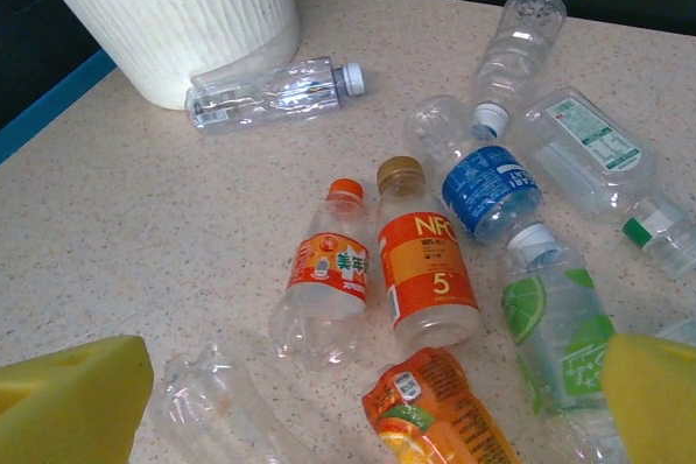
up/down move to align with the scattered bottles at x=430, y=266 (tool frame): 0.104 m down
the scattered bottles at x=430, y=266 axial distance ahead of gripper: 0.175 m
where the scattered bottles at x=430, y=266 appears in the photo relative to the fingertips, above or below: above
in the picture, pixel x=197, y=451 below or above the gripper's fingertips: below
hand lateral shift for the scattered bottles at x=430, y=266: 0.039 m to the right
